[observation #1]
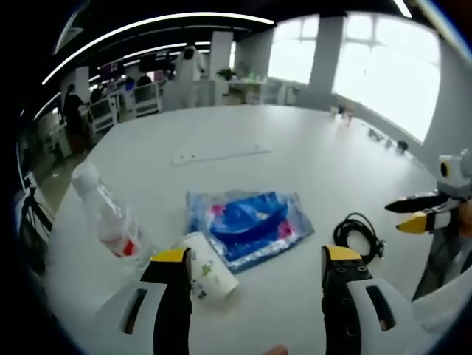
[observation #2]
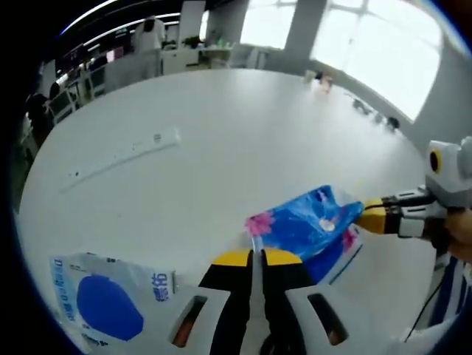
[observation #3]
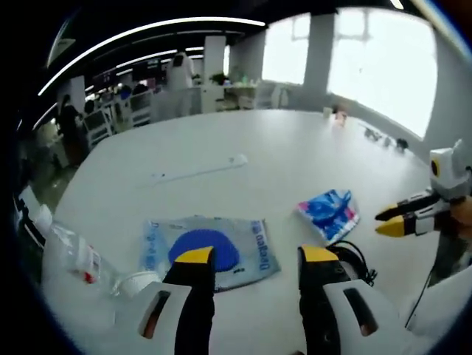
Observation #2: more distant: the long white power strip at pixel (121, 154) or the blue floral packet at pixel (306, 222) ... the long white power strip
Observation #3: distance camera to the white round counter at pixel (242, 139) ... 56 cm
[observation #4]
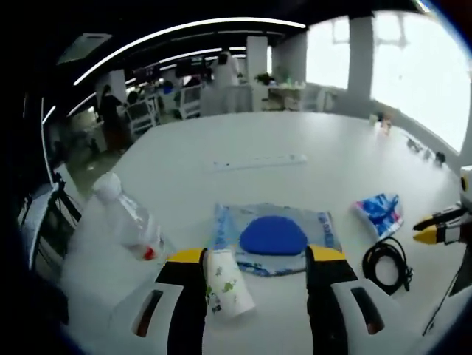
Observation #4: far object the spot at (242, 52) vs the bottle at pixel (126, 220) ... the spot at (242, 52)
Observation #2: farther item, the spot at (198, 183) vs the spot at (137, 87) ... the spot at (137, 87)
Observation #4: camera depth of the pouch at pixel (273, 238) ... 24 cm
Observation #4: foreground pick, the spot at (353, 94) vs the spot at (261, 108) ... the spot at (353, 94)
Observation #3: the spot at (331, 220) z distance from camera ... 27 cm
